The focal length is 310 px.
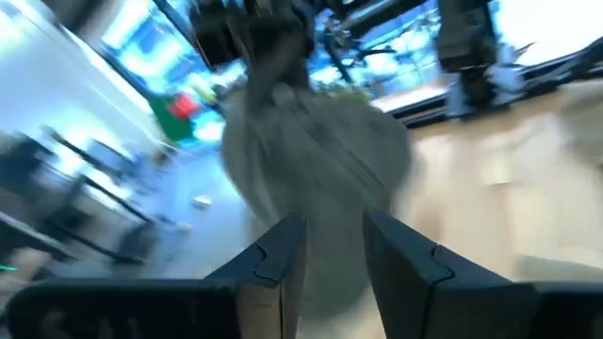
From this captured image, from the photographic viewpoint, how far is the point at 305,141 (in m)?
0.21

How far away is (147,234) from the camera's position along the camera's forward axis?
3083mm

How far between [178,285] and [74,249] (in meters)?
3.53

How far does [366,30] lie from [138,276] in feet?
9.58

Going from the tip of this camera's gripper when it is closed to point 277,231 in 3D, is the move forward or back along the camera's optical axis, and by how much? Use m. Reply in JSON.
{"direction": "back", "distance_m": 0.023}

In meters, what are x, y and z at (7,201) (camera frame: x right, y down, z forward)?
(-2.376, 0.226, 2.416)

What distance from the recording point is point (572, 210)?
15.20 inches

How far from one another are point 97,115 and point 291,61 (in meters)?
4.53

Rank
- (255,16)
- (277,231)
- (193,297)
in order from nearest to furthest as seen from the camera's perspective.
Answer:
1. (193,297)
2. (277,231)
3. (255,16)

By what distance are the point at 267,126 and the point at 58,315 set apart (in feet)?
0.62

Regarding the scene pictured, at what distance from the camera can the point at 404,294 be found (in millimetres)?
70

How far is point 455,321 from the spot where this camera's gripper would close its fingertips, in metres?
0.06

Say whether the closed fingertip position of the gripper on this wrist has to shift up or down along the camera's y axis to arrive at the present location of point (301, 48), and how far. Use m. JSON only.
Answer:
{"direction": "up", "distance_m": 0.115}

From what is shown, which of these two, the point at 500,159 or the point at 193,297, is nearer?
the point at 193,297

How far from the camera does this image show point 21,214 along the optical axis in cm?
247.1

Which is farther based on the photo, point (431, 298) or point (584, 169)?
point (584, 169)

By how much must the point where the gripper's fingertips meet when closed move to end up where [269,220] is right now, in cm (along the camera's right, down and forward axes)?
(-3.3, 1.3, 9.7)

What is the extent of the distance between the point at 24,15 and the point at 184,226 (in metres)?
3.03

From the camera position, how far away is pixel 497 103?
55.6 cm

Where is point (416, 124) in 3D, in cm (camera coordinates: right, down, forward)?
(24.8, -10.6, 67.0)

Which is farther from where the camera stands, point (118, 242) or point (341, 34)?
point (118, 242)

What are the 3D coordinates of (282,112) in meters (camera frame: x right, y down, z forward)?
(-0.016, -0.043, 0.219)

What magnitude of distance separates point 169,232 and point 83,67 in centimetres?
244.4

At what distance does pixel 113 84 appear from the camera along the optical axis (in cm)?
401.1

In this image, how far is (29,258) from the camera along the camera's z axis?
2.30 metres

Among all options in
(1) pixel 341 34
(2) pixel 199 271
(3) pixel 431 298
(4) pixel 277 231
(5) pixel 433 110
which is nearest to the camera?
(3) pixel 431 298

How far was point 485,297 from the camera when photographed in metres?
0.04
